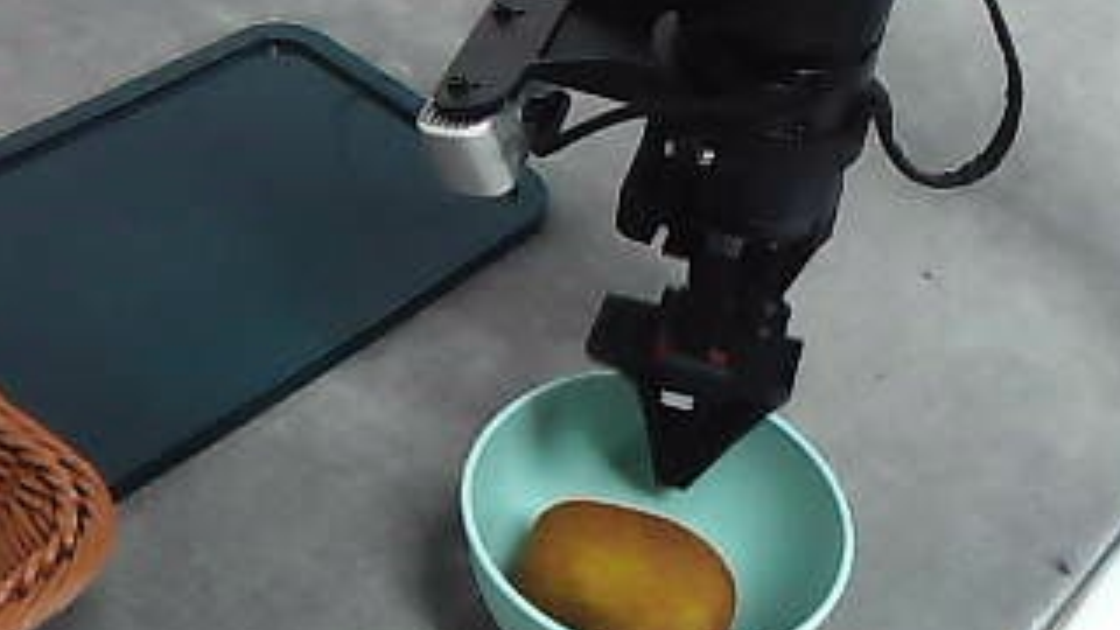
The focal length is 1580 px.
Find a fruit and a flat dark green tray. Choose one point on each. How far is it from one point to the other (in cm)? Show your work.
Fruit: pixel (624, 572), depth ~ 47.7 cm
Flat dark green tray: pixel (194, 239), depth ~ 59.3 cm
Difference in the image plane ~ 20.4 cm
Depth difference = 59.3 - 47.7 = 11.6 cm
Distance = sqrt(difference in the image plane**2 + depth difference**2) = sqrt(20.4**2 + 11.6**2) = 23.5 cm
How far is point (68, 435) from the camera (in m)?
0.519
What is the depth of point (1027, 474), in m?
0.602
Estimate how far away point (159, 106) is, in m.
0.641
